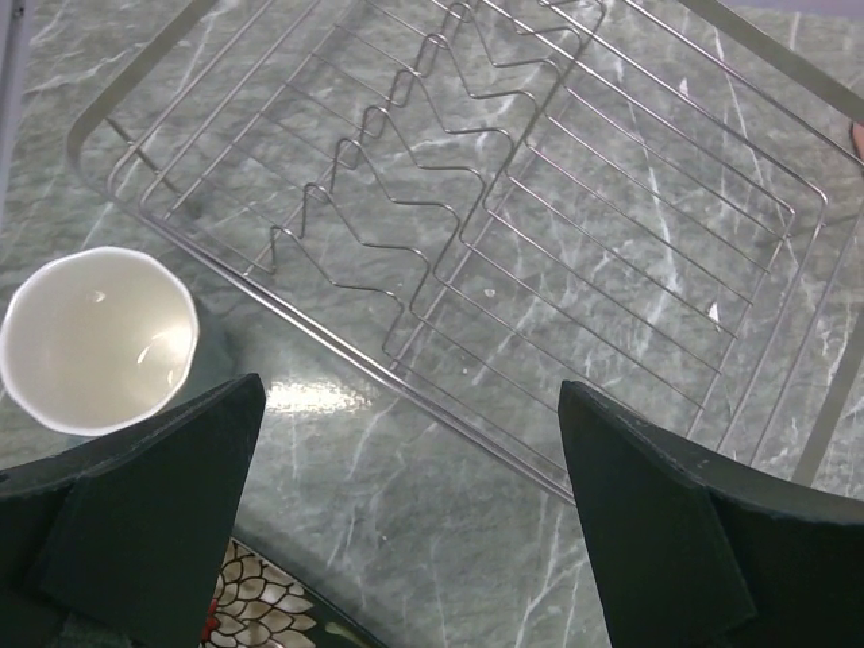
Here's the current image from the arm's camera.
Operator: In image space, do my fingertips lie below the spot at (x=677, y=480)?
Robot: No.
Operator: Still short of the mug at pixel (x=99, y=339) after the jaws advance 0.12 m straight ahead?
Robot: no
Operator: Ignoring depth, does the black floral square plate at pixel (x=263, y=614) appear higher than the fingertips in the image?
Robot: No.
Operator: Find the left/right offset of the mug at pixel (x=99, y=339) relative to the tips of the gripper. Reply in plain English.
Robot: I'd say 0.167 m left.
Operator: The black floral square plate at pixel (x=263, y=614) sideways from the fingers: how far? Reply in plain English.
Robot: Close to 0.091 m left.
